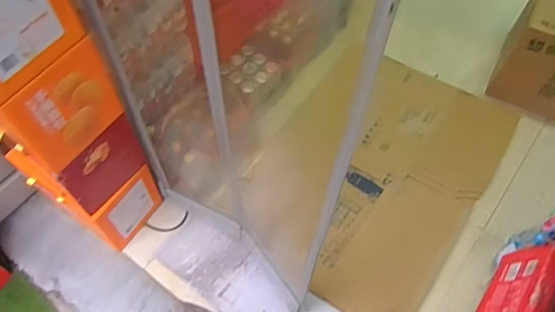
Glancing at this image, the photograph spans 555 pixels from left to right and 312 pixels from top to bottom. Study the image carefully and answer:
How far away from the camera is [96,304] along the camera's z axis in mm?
1481

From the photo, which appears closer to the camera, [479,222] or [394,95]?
[479,222]

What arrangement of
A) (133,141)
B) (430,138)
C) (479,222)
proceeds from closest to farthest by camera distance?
(133,141) < (479,222) < (430,138)

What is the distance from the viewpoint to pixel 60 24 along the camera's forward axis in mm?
829

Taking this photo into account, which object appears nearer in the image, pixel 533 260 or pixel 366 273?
pixel 533 260

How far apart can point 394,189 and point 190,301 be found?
0.832m

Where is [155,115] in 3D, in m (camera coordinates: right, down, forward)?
(-0.438, -0.143, 1.560)

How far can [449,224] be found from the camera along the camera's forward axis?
161.3 cm

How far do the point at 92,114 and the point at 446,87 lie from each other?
1.465 m

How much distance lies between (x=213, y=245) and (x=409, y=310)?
0.676 meters

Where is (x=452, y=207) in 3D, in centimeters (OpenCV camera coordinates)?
(61.3, 18.6, 166.1)

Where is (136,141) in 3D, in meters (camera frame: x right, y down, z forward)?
(-0.411, -0.042, 1.266)

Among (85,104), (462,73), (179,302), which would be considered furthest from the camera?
(462,73)

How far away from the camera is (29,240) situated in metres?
1.611

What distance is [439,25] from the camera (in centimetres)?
226.3

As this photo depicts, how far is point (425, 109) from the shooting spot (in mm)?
1906

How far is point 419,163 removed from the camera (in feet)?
5.742

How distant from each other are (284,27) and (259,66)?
38.7 cm

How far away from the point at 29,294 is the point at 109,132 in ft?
2.712

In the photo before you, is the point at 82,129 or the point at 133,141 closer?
the point at 82,129

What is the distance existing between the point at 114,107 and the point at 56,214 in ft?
2.383

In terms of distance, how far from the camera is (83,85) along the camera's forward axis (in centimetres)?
98.2

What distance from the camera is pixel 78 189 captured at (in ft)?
3.816
